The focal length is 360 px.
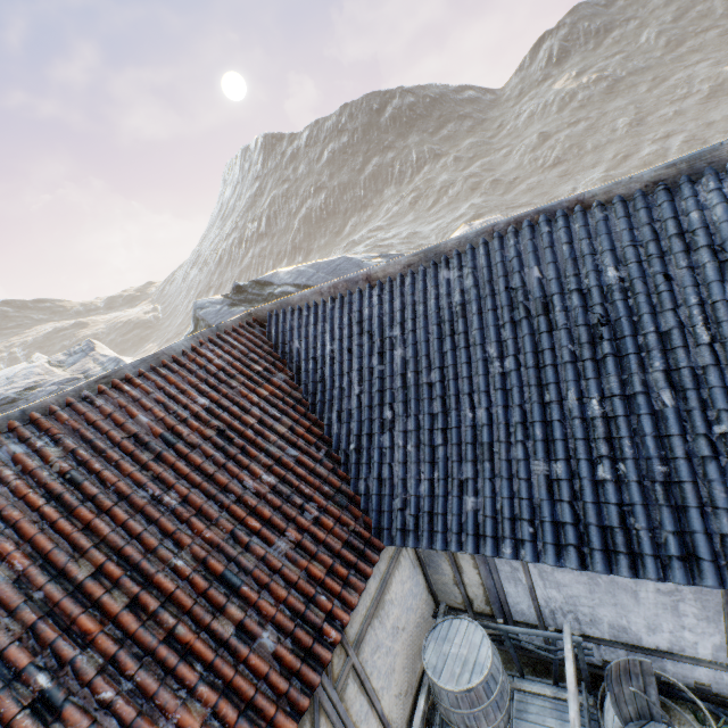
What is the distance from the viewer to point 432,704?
523 centimetres

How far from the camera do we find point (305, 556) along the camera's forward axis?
162 inches

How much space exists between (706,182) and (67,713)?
7150 mm

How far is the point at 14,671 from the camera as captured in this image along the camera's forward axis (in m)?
2.72

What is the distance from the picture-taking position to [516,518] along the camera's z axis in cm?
384

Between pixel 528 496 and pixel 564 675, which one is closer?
pixel 528 496

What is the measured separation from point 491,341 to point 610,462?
1.74m

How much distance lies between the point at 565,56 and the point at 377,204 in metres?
52.5

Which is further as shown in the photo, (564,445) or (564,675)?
(564,675)

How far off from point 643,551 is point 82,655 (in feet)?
15.5

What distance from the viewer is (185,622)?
329 centimetres

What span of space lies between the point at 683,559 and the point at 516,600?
281cm

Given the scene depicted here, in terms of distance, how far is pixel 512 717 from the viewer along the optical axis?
15.8 feet

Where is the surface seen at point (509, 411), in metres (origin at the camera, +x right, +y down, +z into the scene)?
(1.66, 0.54, 4.18)

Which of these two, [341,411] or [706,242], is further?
[341,411]

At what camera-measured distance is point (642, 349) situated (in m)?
3.62

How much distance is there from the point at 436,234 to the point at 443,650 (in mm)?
49270

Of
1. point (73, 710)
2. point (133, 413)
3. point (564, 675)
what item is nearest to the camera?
point (73, 710)

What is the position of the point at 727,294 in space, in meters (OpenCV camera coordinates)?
(3.36, -0.65, 3.36)

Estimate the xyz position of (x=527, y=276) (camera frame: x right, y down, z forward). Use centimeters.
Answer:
(198, -105, 441)

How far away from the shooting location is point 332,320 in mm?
6090

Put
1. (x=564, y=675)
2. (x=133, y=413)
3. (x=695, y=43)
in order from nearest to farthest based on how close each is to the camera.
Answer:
(x=133, y=413) < (x=564, y=675) < (x=695, y=43)

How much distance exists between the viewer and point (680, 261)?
359cm
